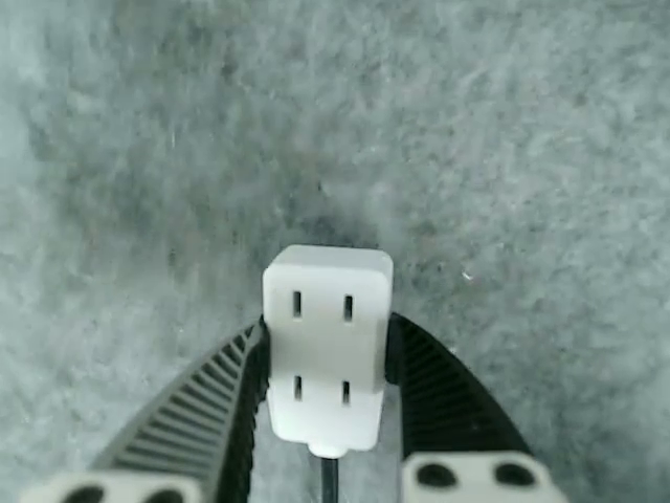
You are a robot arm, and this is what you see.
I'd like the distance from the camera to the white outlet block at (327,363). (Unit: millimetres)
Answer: 120
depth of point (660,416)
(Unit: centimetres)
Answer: 14.7
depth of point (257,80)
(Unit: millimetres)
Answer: 111
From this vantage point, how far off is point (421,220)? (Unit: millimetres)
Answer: 124
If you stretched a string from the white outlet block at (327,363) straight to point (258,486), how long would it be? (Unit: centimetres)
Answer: 7.4
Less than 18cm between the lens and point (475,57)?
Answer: yes
